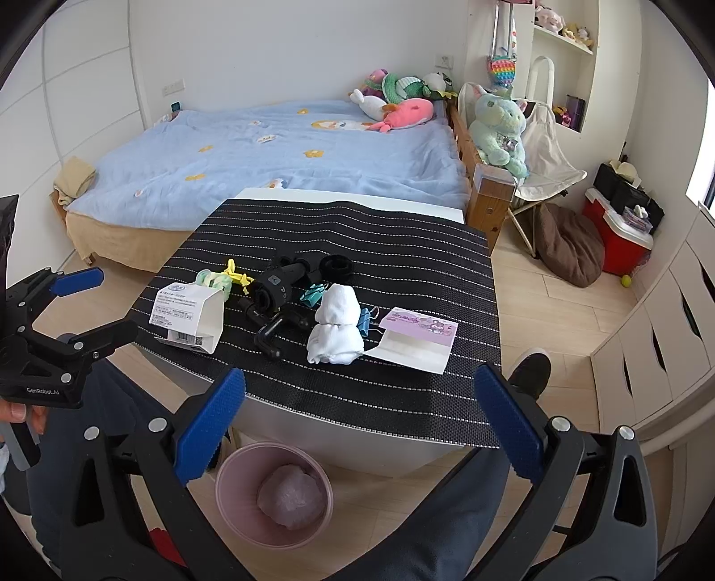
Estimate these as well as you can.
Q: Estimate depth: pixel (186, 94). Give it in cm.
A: It's about 132.8 cm away.
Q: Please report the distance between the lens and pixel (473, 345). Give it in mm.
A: Pixel (473, 345) sits about 239 mm away.
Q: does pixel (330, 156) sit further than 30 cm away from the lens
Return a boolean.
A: True
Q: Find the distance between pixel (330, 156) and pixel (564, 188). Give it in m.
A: Somewhere around 0.882 m.
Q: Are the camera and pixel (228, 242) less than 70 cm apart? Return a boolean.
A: True
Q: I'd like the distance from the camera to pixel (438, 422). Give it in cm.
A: Maybe 18.9 cm.
